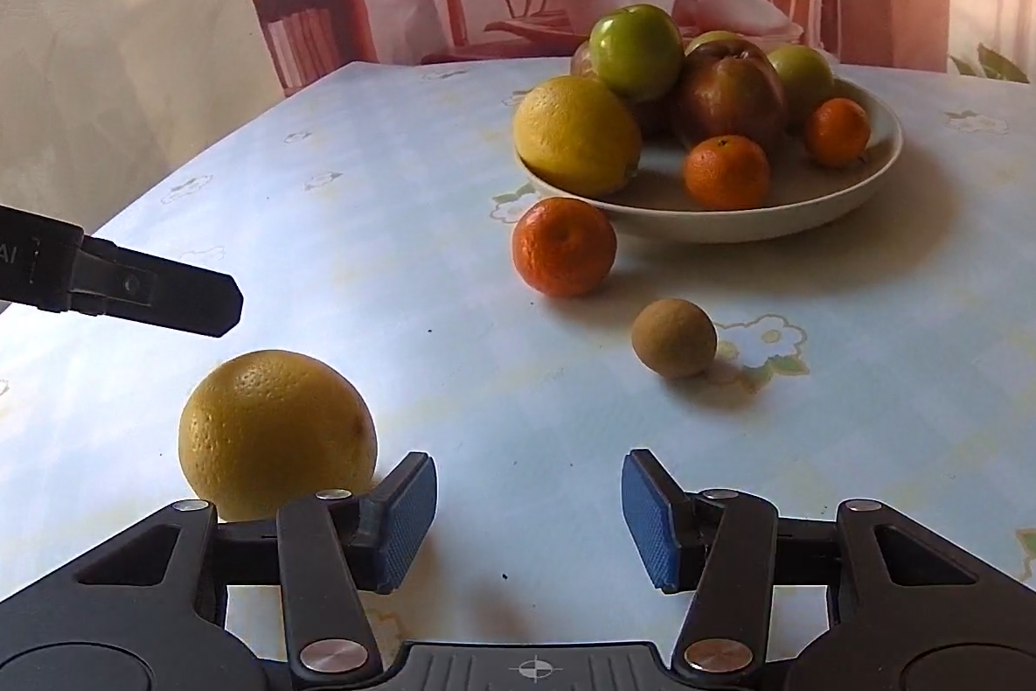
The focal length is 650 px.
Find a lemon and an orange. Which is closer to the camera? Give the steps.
Lemon: at (574, 132), depth ≈ 27.6 cm
Orange: at (565, 239), depth ≈ 23.8 cm
Compare the depths: 23.8 < 27.6
Closer: orange
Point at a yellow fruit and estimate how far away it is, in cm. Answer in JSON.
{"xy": [274, 428], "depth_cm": 13.1}
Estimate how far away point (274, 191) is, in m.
0.41
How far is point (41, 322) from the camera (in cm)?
34.4
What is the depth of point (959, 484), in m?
0.15
